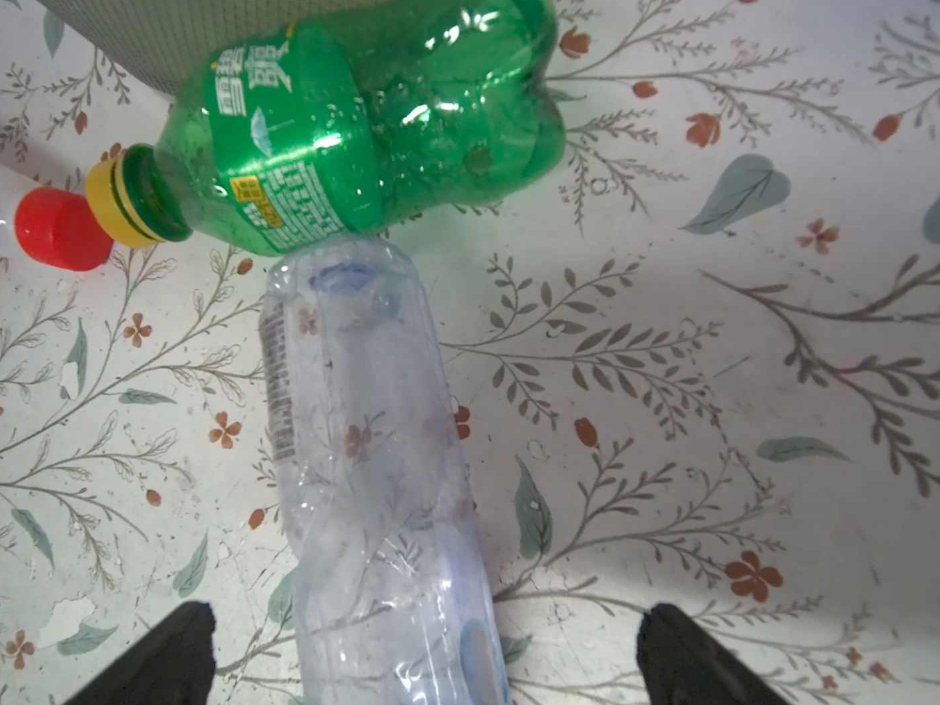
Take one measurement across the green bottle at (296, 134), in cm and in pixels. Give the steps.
Real size ≈ 15.8 cm
Endpoints: (86, 189), (543, 70)
Size in the image = √((543 − 86)² + (189 − 70)²) = 472 px
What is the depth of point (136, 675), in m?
0.072
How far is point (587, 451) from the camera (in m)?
0.154
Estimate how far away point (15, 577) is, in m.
0.204
